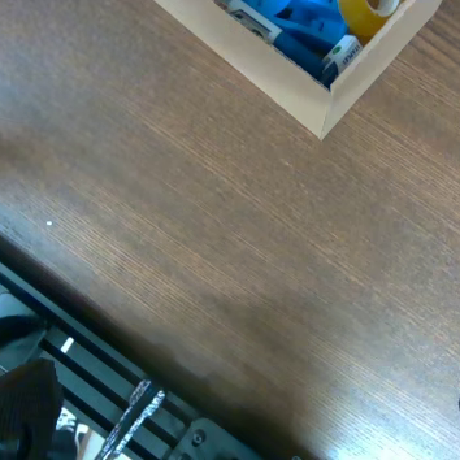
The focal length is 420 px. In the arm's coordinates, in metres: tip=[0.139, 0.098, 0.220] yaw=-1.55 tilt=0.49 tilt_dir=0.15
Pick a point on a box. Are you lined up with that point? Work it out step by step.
Box: pixel (316, 104)
Spot straight below the gripper: (284, 288)
Error right in the image ~ 0.020 m
Error up in the image ~ 0.120 m
Image right, in the arm's axes = (cos(yaw), sin(yaw)) = (cos(-1.55), sin(-1.55)) = (0.021, -1.000)
Image up, in the arm's axes = (-sin(yaw), cos(yaw)) = (1.000, 0.021)
Move = error right * image right + error up * image up = 0.020 * (0.021, -1.000) + 0.120 * (1.000, 0.021) = (0.120, -0.017) m
Target = tip + move = (0.139, 0.098) + (0.120, -0.017) = (0.259, 0.081) m
Distance to move = sqrt(0.120**2 + (-0.017)**2) = 0.121 m
Lined up (within 0.02 m)? 0.121 >= 0.02, so no
